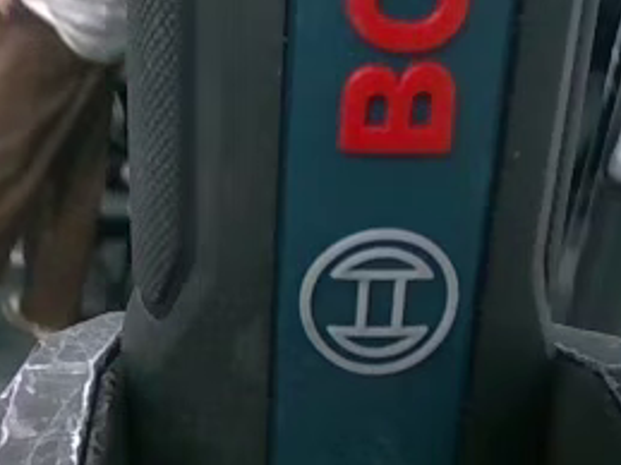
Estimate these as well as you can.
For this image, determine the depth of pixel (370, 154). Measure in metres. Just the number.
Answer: 0.07
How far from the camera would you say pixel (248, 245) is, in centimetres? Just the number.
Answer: 7
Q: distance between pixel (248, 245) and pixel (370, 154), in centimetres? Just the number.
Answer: 1
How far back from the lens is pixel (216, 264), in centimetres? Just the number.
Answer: 7
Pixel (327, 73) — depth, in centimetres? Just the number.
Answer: 6
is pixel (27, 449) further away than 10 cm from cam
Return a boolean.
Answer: False
